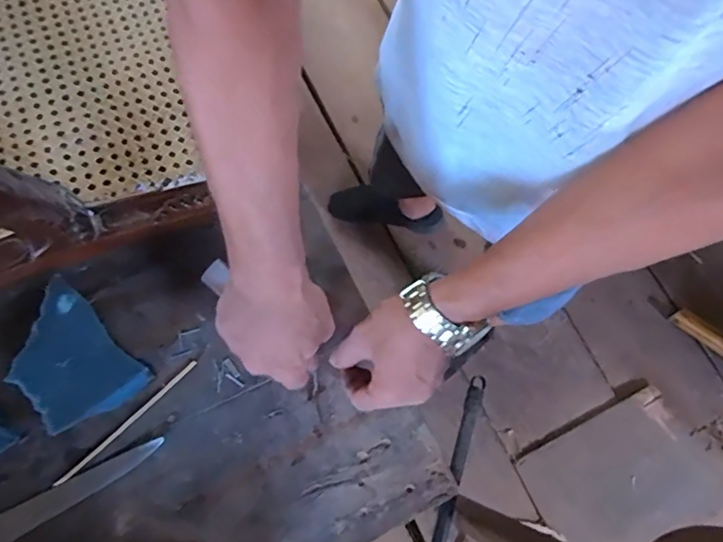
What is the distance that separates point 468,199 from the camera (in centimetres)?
55.8

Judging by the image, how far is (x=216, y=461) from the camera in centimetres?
47.5

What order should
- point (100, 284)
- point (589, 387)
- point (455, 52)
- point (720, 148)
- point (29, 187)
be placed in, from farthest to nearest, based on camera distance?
1. point (589, 387)
2. point (100, 284)
3. point (29, 187)
4. point (455, 52)
5. point (720, 148)

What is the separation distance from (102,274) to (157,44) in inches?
10.29

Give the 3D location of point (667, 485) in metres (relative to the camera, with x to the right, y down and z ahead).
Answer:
(0.670, 0.469, 1.134)

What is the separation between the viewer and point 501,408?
3.847ft

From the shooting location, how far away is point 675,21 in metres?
0.222

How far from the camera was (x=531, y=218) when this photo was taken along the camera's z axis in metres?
0.371

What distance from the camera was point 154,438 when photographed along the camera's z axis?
47.5 centimetres

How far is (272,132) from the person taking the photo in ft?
1.041

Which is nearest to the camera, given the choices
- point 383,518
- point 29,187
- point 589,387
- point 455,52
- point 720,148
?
point 720,148

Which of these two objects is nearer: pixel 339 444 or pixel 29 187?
pixel 29 187

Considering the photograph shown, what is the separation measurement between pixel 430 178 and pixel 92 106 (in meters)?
0.369

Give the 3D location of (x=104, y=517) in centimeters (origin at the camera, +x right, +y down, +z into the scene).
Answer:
(-22.4, 21.4, 45.1)

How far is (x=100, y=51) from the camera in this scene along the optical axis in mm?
562

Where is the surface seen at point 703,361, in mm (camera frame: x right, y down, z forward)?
(790, 210, 1198)

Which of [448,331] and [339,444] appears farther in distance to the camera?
[339,444]

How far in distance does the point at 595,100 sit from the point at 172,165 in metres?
0.398

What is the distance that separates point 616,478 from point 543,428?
0.178m

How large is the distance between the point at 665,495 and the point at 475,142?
42.03 inches

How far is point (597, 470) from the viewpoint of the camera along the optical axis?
3.745 feet

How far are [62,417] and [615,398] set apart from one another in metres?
1.158

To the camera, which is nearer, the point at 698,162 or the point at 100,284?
the point at 698,162
